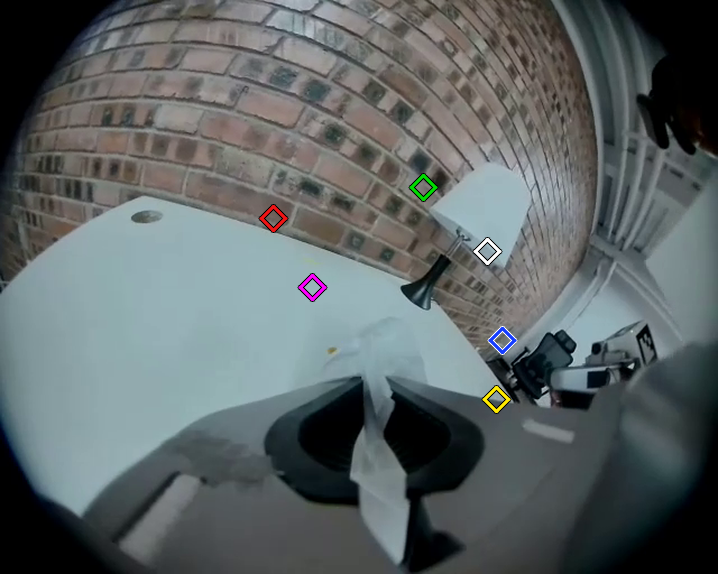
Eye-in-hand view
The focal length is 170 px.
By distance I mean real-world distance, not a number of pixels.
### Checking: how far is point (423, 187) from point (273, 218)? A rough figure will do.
36 centimeters.

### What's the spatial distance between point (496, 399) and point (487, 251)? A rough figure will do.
30 centimeters.

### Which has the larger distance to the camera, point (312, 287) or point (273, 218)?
Point (273, 218).

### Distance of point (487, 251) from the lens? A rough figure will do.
30 centimeters.

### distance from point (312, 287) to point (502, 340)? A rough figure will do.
128 centimeters.

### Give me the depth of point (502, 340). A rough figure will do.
94 centimeters.

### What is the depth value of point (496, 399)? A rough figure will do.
24 centimeters.

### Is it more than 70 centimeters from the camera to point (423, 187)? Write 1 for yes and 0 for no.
0

